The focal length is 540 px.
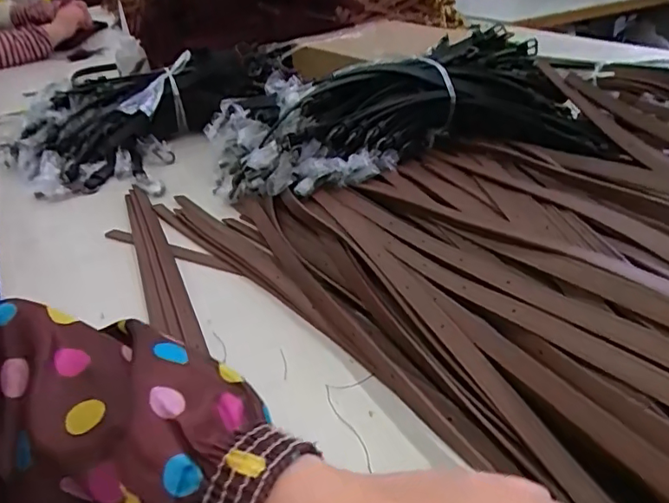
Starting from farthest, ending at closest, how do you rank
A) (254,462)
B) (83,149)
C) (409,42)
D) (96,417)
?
(409,42), (83,149), (96,417), (254,462)

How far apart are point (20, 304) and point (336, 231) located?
0.293 m

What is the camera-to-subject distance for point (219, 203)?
0.645 m

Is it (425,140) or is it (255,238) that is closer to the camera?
(255,238)

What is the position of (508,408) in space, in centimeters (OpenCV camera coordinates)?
(11.1, 10.0, 34.2)

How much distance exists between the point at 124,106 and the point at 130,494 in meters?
0.646

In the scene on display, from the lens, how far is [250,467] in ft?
0.709

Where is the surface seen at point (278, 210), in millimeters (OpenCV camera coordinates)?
(-62, -45, 591)

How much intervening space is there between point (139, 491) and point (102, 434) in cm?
3.6

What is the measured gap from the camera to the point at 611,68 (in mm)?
853

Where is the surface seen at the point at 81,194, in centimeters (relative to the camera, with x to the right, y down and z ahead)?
(-33.2, -7.4, 70.1)

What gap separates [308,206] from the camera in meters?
0.552

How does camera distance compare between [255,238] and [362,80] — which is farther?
[362,80]

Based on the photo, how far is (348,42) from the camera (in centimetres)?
103.1

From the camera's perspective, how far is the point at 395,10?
133.2 cm

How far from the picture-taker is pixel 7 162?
30.69 inches

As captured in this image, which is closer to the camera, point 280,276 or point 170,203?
point 280,276

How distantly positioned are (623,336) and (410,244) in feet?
0.637

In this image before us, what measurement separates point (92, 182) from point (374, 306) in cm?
46.7

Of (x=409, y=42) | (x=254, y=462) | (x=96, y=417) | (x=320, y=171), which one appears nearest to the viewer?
(x=254, y=462)

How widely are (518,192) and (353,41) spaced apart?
2.231 ft

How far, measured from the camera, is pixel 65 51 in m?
1.496

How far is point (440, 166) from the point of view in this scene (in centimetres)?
60.2
